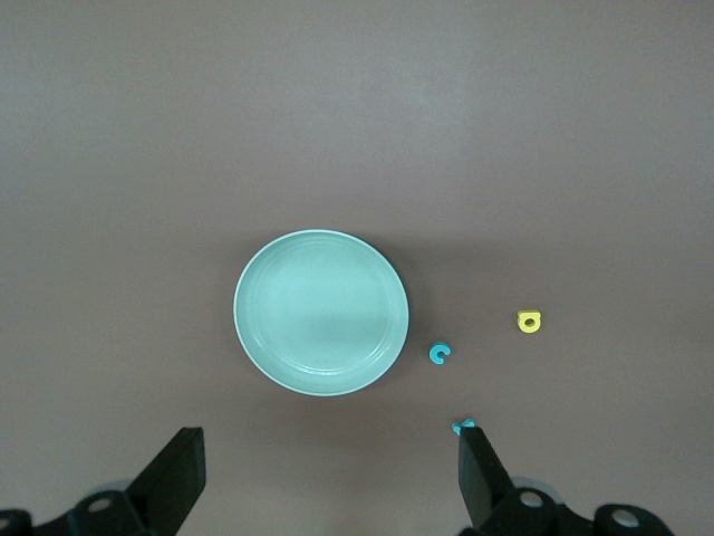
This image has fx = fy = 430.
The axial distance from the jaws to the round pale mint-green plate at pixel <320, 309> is 34.4 cm.
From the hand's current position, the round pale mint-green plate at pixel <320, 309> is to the left.
